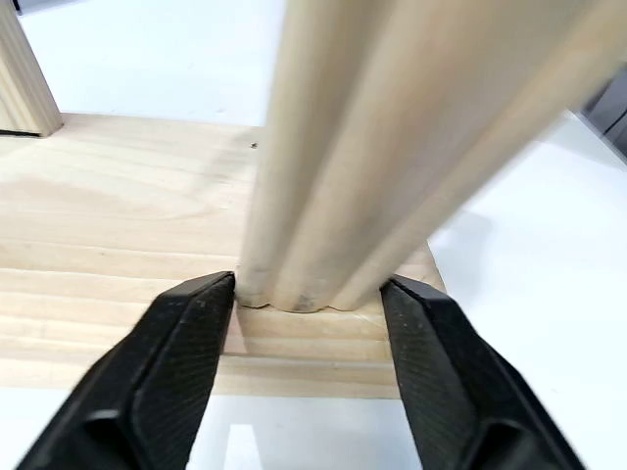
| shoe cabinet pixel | No shoe cabinet in this image |
